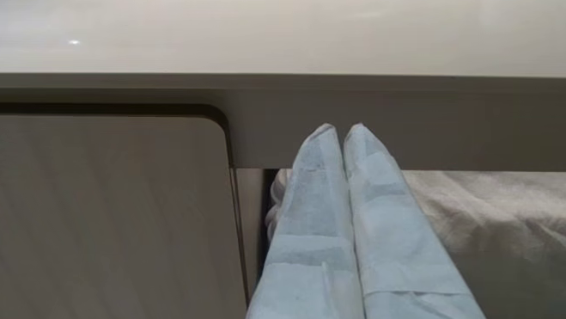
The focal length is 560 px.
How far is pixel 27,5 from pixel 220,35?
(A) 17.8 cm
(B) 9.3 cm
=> A
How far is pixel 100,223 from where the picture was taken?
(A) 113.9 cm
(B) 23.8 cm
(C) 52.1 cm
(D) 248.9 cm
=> C
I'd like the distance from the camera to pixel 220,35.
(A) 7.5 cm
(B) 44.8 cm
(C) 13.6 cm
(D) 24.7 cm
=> B
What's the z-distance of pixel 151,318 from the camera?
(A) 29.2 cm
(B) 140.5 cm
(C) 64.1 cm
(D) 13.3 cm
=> C
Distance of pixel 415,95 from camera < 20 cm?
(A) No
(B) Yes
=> A
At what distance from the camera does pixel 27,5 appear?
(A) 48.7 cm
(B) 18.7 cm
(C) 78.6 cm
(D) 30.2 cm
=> A
